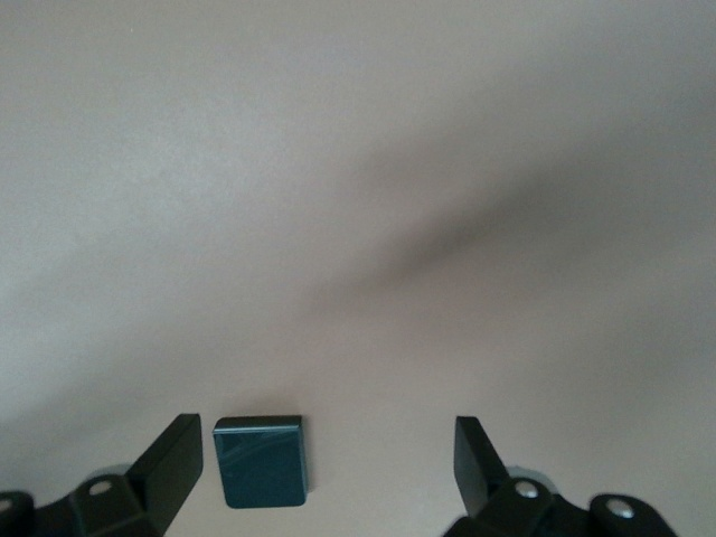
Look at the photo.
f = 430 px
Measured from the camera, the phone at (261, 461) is 35.9 centimeters away.
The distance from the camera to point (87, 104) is 29.4 centimeters.
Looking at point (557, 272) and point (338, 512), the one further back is point (338, 512).
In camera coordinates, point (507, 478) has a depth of 11.3 centimeters.
